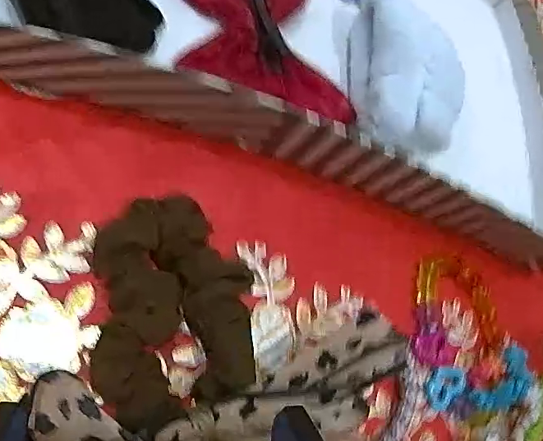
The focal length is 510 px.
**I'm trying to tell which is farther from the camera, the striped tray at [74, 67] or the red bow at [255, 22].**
the red bow

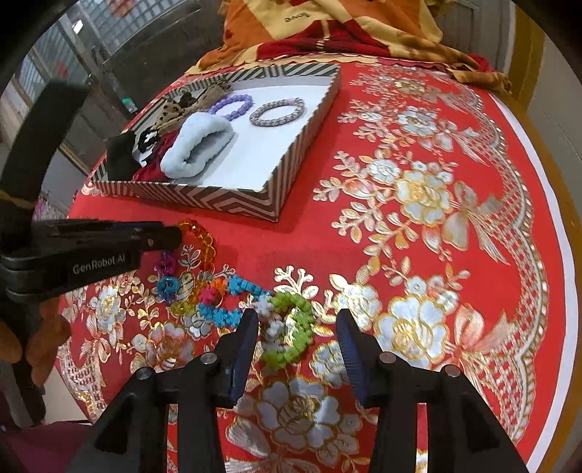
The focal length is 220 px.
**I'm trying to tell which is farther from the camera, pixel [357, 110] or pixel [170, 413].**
pixel [357, 110]

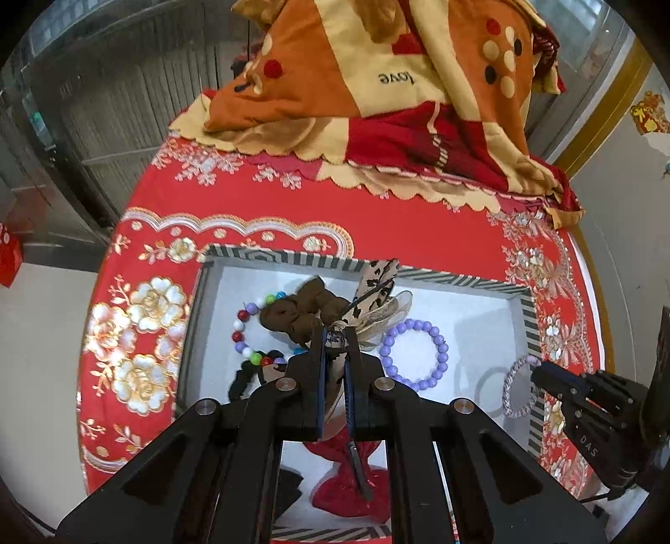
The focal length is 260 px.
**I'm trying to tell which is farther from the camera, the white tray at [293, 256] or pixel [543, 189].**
pixel [543, 189]

